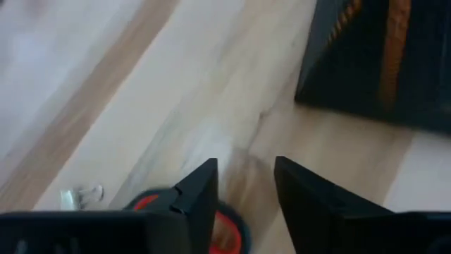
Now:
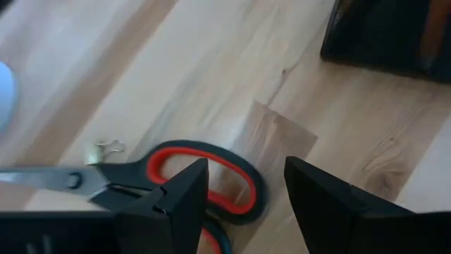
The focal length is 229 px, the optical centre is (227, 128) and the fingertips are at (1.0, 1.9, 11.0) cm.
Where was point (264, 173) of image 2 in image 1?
[246, 219]
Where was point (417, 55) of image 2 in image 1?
[377, 101]
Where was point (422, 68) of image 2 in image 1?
[383, 109]
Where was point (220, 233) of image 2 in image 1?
out of view
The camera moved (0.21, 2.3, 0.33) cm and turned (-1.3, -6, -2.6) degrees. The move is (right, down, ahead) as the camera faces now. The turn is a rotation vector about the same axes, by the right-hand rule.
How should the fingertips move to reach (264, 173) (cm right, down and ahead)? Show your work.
In image 1: (246, 219)
Lens distortion: small
With the camera's turn undone = (246, 219) rotated by (1.3, 6, 2.6) degrees = (266, 216)
Shift in y = 216 − 173 = 43 px
Pixels from centre = 216 − 128 = 88 px
Depth = (focal length × move down − pixels from centre × move ahead) / shift = (229 × 2.3 − 88 × 0.33) / 43 = (526.7 − 29.04) / 43 = 497.66 / 43 = 11.6 cm
Right of the camera = (x − centre x) × depth / focal length = (264 − 227) × 11.6 / 229 = 1.9 cm
Down from the camera = (y − centre y) × depth / focal length = (173 − 128) × 11.6 / 229 = 2.3 cm
From the fingertips = (right, down, depth) − fingertips = (1.9, 2.3, 11.6) − (1.0, 1.9, 11.0) = (0.9, 0.4, 0.6) cm
Is that point where the fingertips would close? yes
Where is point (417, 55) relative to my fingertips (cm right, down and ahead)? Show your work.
In image 1: (377, 101)
Lens distortion: small
With the camera's turn undone = (377, 101) rotated by (1.3, 6, 2.6) degrees = (416, 101)
Shift in y = 101 − 55 = 46 px
Pixels from centre = 101 − 128 = -27 px
Depth = (focal length × move down − pixels from centre × move ahead) / shift = (229 × 2.3 − (-27) × 0.33) / 46 = (526.7 − (-8.91)) / 46 = 535.61 / 46 = 11.6 cm
Right of the camera ≈ 9.8 cm
Down from the camera ≈ -3.8 cm
From the fingertips = (right, down, depth) − fingertips = (9.8, -3.8, 11.6) − (1.0, 1.9, 11.0) = (8.8, -5.7, 0.6) cm
Is that point where the fingertips would close? no
